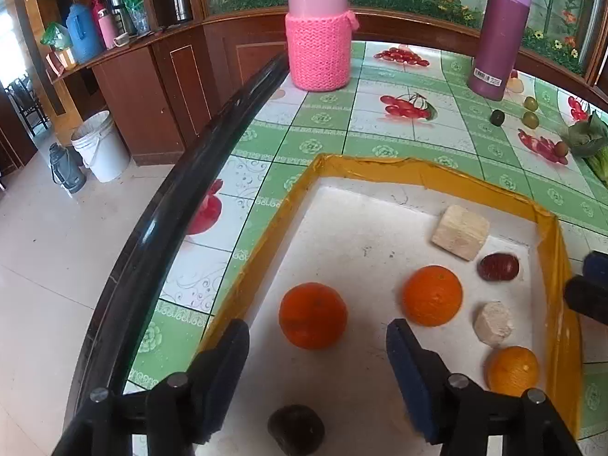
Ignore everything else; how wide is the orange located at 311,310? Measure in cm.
3.4 centimetres.
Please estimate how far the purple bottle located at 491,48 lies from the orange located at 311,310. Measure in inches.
16.6 inches.
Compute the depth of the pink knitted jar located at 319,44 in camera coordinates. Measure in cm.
25.3 centimetres.
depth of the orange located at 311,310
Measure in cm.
13.4 centimetres.
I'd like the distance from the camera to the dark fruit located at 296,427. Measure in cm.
11.1 centimetres.
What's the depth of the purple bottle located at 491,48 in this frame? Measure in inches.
10.4 inches.
